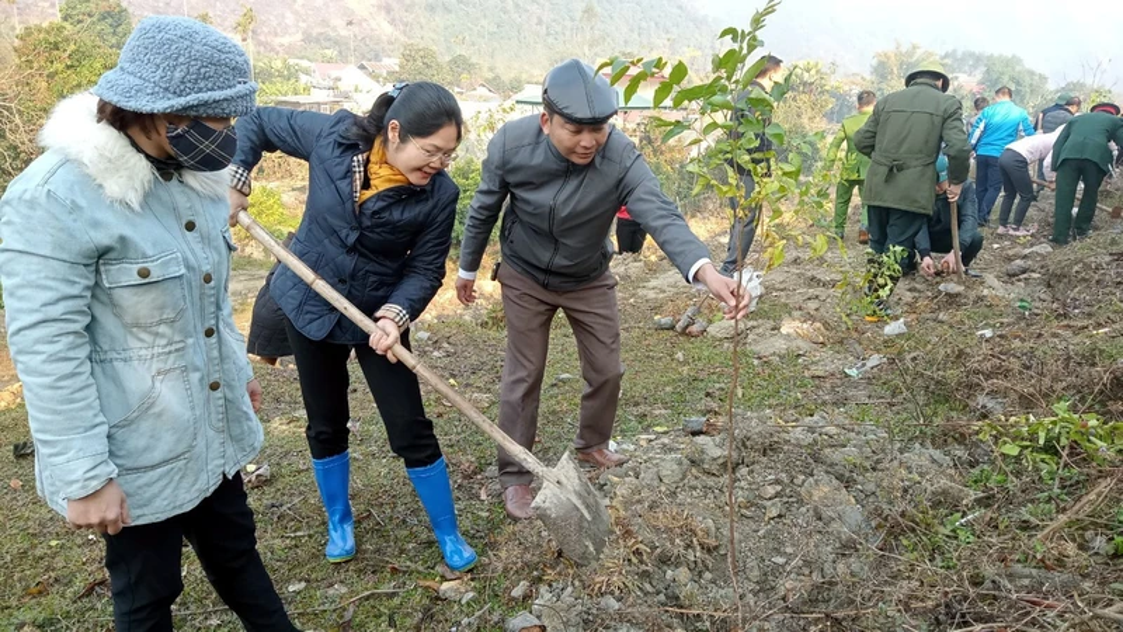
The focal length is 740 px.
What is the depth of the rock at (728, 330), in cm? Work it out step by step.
Opposite edges: (706, 329), (745, 329)
True size ~ 30.3 cm
Size in the image = 745 - 706 = 39 px
Distance from the camera = focal length * true size / size in the image = 740 * 30.3 / 39 = 574.9 cm
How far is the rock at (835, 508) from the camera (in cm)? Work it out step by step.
Opposite edges: (811, 477), (861, 536)
True size ~ 28.6 cm
Size in the image = sqrt((861 - 811)**2 + (536 - 477)**2) = 77 px
Distance from the camera = focal length * true size / size in the image = 740 * 28.6 / 77 = 274.9 cm
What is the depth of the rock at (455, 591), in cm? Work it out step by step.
Opposite edges: (438, 592), (471, 588)
True size ~ 11.5 cm
Size in the image = sqrt((471 - 438)**2 + (592 - 588)**2) = 33 px
Distance from the camera = focal length * true size / size in the image = 740 * 11.5 / 33 = 257.9 cm
